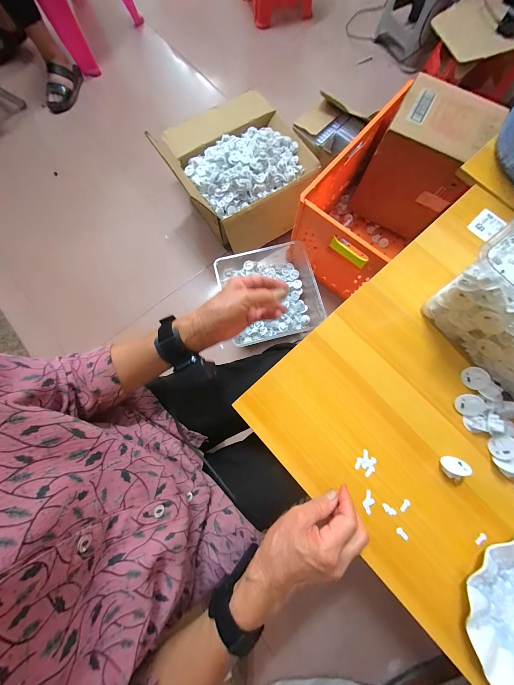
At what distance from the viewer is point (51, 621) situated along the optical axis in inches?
7.11

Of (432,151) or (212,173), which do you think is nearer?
(432,151)

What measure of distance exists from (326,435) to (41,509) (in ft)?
1.045

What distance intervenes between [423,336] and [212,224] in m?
0.749

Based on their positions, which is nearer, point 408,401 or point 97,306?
point 408,401

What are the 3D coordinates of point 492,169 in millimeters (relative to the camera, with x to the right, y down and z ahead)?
(430, -315, 452)

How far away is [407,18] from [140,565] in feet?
7.241

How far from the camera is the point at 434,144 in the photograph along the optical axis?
0.663 meters

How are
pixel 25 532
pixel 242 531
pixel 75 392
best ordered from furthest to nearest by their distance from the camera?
1. pixel 242 531
2. pixel 75 392
3. pixel 25 532

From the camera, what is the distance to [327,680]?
68.3 centimetres

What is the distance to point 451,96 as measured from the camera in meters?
0.684

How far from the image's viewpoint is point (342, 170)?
80.3cm

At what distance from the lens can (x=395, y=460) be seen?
351mm

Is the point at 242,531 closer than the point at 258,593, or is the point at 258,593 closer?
the point at 258,593

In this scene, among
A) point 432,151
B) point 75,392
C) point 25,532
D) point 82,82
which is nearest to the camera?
point 25,532

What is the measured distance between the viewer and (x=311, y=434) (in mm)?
365

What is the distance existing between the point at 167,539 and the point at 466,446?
41.2cm

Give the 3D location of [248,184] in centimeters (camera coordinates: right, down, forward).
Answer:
(-2.8, -52.6, 82.6)

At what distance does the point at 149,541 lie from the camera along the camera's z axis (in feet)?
0.880

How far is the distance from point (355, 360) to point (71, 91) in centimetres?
182.1

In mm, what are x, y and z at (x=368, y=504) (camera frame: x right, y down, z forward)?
(152, 222, 338)

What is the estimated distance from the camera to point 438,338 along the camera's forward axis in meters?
0.400

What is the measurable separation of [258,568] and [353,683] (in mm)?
824
